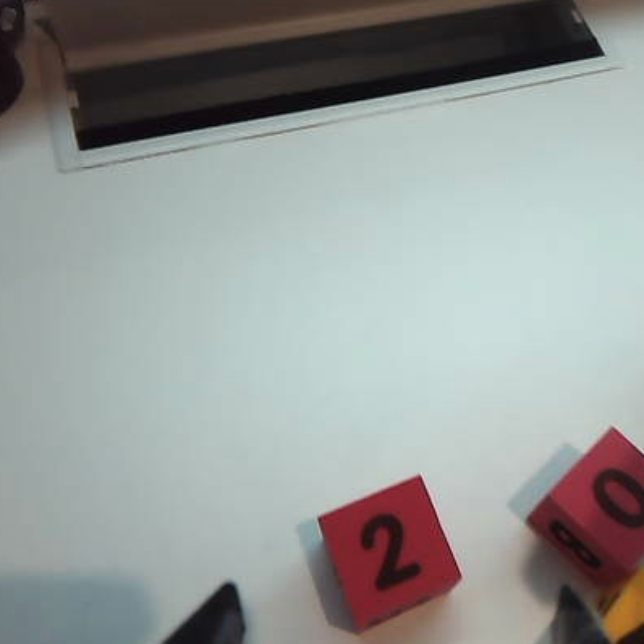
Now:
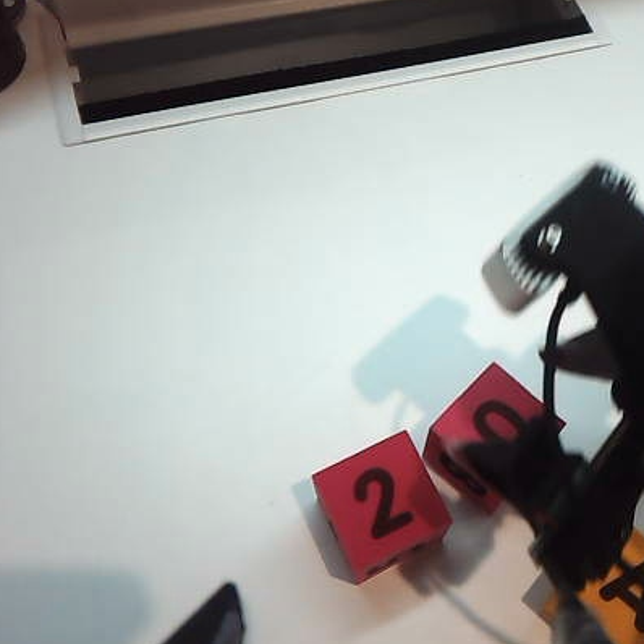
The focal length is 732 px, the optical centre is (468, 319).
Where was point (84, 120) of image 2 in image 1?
[82, 146]
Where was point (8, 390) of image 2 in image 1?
[1, 427]
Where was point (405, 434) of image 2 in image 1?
[418, 479]
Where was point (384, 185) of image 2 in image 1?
[390, 212]
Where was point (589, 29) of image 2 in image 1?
[600, 52]
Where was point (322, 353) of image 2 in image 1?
[327, 387]
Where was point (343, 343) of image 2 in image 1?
[348, 377]
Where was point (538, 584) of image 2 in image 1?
[551, 633]
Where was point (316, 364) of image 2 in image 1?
[320, 399]
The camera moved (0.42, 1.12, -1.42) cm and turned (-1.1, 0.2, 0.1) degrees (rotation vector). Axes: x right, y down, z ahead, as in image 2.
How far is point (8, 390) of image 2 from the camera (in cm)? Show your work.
In image 1: (1, 427)
Lens distortion: small
With the camera's turn undone = (1, 427) rotated by (1.1, -0.2, -0.1) degrees = (-1, 414)
Shift in y = 414 - 390 = 24 px
Pixels from centre = 414 - 319 = 95 px
Depth = (focal length × move down - pixels from centre × move ahead) / shift = (732 × 1.12 - 95 × (-1.42)) / 24 = (819.84 - (-134.9)) / 24 = 954.74 / 24 = 39.8 cm
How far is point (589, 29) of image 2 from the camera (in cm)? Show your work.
In image 1: (600, 52)
Lens distortion: small
With the camera's turn undone = (600, 52) rotated by (1.1, -0.2, -0.1) degrees = (598, 36)
Shift in x = 598 - 589 = 9 px, too small to triangulate
Depth ≈ 57.9 cm
